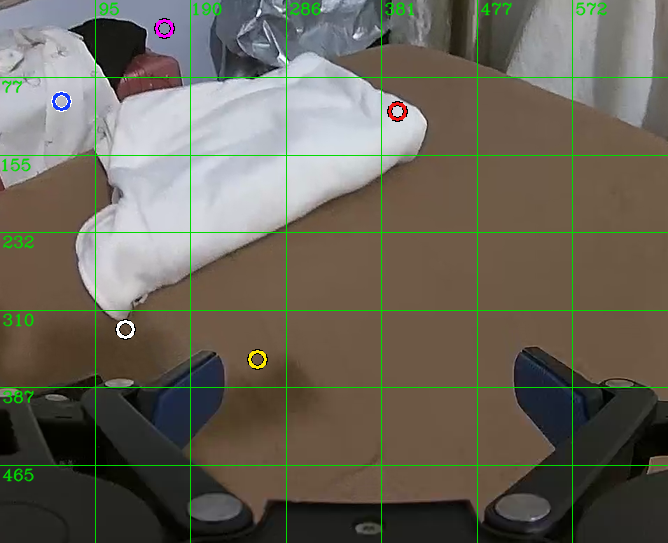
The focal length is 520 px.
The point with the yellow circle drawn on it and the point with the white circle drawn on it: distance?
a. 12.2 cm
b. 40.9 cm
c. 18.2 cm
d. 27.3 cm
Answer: a
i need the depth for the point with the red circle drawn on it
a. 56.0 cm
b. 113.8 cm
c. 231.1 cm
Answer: a
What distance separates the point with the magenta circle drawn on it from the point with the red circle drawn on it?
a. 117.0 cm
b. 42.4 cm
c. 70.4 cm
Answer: c
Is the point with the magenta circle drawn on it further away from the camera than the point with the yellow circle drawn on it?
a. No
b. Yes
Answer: b
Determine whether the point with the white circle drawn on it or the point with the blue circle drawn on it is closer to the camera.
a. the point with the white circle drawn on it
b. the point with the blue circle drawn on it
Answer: a
